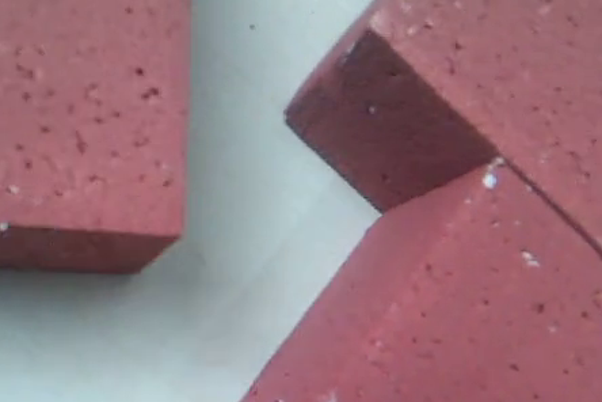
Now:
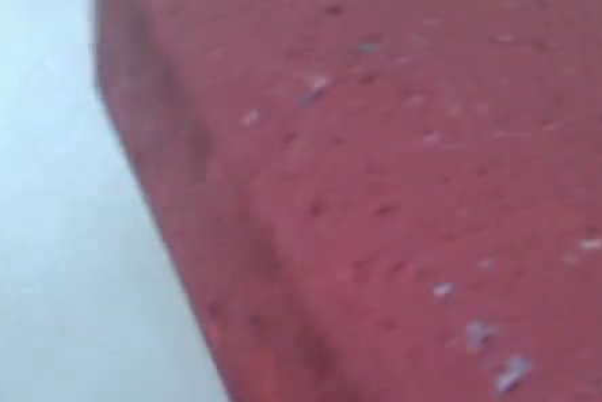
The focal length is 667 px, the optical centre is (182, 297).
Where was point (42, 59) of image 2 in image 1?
out of view
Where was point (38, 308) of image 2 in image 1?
out of view
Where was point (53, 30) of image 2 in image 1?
out of view
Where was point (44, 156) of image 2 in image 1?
out of view
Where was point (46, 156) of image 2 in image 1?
out of view
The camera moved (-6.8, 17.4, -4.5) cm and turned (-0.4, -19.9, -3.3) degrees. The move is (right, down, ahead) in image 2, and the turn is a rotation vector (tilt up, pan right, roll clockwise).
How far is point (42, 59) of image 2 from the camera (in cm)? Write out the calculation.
Match in image 1: out of view, so can't triangulate
Estimated depth ≈ 21.0 cm
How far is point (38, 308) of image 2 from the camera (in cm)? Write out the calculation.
Match in image 1: out of view, so can't triangulate
Estimated depth ≈ 20.2 cm
